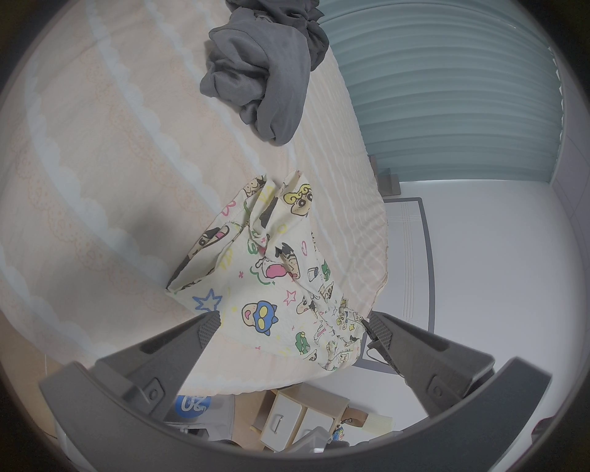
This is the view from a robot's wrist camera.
**Question:** Quick check: how far is point [261, 93] from point [213, 154], in cm?
**Answer:** ~8.4 cm

**Question:** What's the extra depth of point [381, 165] beyond point [261, 93], in cm?
**Answer:** ~142.0 cm

**Question:** what depth is point [288, 307] at
In cm, please.
**Answer:** ~21.4 cm

**Question:** Tell me the distance between the camera and point [292, 103]. In cm, please.
**Answer:** ~15.2 cm

**Question:** How do point [301, 285] and point [223, 239] compare, which is closer to the camera?
**Answer:** Point [223, 239]

**Question:** So how far away from us is point [213, 154] in this picture, in cm?
**Answer:** ~13.4 cm

